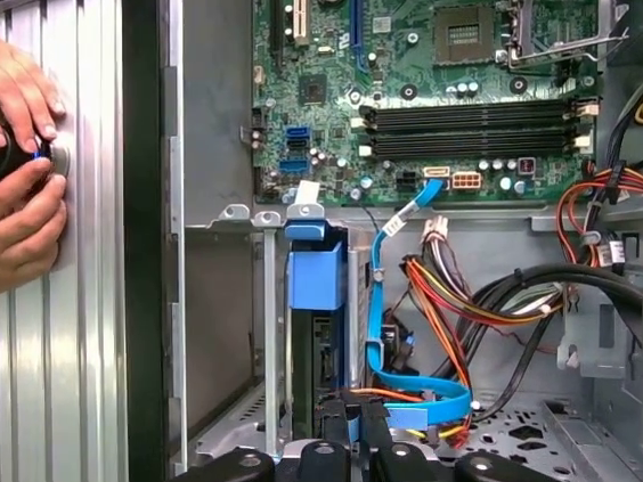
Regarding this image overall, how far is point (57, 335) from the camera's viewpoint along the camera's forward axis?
41.8 cm

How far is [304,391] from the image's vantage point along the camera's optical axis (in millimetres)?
210

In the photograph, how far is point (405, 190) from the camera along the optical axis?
335 mm

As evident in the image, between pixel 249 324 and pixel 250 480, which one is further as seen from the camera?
pixel 249 324

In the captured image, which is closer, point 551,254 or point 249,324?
point 551,254

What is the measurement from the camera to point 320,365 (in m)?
0.209

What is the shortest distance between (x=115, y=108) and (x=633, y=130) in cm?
41.6

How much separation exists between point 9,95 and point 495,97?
1.272 ft

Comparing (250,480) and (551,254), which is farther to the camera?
(551,254)

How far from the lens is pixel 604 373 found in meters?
0.270

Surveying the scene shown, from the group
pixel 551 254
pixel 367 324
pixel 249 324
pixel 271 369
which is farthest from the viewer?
pixel 249 324

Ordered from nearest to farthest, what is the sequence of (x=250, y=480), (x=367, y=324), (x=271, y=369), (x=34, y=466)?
(x=250, y=480)
(x=271, y=369)
(x=367, y=324)
(x=34, y=466)

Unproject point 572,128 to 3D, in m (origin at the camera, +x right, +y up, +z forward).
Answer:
(0.167, 0.075, 0.301)

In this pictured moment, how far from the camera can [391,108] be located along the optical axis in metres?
0.332

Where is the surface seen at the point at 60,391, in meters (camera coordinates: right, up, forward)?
(-0.247, -0.143, 0.417)

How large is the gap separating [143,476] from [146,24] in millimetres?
207

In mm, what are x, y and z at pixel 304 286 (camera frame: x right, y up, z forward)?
(-8, -21, 206)

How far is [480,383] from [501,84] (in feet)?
0.712

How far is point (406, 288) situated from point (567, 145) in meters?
0.149

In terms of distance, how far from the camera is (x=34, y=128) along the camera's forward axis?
390 millimetres

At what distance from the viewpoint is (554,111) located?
30.9 centimetres

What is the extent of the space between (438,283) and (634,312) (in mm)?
99

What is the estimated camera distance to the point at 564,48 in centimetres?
29.4
